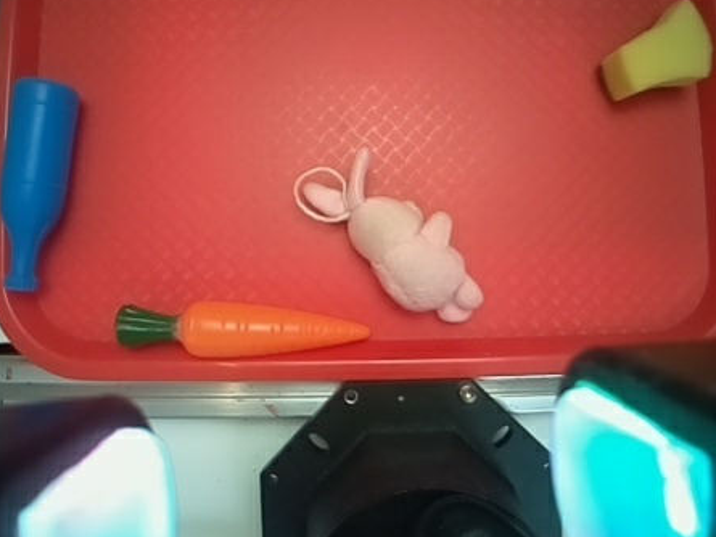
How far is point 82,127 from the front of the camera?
0.286 m

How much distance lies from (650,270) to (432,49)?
17.3 centimetres

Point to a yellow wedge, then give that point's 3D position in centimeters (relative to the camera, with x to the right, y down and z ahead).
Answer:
(660, 53), at (16.1, -11.4, 26.6)

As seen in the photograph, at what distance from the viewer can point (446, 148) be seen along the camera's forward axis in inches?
11.27

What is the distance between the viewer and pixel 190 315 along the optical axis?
26.3 centimetres

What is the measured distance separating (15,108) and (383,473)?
0.826 ft

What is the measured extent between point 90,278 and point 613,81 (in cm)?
30.4

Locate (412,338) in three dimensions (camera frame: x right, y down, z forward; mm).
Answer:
(29, 37, 283)

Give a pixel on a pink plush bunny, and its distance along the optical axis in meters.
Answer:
(411, 248), 0.248 meters

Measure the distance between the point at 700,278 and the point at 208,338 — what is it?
267 mm

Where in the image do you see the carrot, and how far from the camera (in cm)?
(256, 330), 26.3 cm

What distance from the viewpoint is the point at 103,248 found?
28.6cm

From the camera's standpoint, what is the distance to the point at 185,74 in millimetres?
286

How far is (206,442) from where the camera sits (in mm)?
288

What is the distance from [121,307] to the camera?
27.6 centimetres

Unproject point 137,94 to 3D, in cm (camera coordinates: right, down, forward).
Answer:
(-12.2, -9.6, 28.6)

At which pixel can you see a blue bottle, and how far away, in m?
[34,169], 0.258 m

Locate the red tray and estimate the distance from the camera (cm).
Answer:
(362, 364), 26.8 cm

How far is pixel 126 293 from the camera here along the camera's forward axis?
0.937ft
